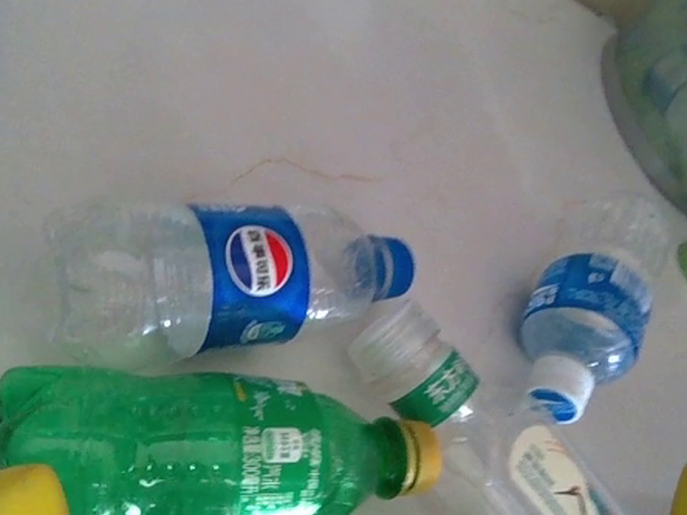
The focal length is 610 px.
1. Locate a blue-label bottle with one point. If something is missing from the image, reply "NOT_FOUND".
(232, 269)
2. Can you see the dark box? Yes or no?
No
